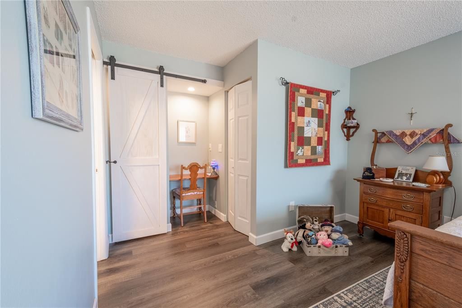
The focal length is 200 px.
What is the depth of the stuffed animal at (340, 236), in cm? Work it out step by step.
Opposite edges: (334, 226), (348, 246)
True size ≈ 30.1 cm
Size in pixels = √((348 - 334)² + (246 - 226)²) = 24 px
Distance = focal length × true size / size in pixels = 200 × 30.1 / 24 = 250.8 cm
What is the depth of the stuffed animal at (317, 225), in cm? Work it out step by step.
Opposite edges: (316, 217), (316, 231)
True size ≈ 20.0 cm
Size in pixels = 231 - 217 = 14 px
Distance = focal length × true size / size in pixels = 200 × 20.0 / 14 = 285.7 cm
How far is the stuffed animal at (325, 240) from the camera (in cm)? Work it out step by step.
Opposite edges: (317, 242), (332, 242)
True size ≈ 18.8 cm
Size in pixels = 332 - 317 = 15 px
Distance = focal length × true size / size in pixels = 200 × 18.8 / 15 = 250.7 cm
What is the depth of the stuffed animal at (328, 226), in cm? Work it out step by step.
Opposite edges: (320, 224), (332, 231)
True size ≈ 18.6 cm
Size in pixels = √((332 - 320)² + (231 - 224)²) = 14 px
Distance = focal length × true size / size in pixels = 200 × 18.6 / 14 = 265.7 cm
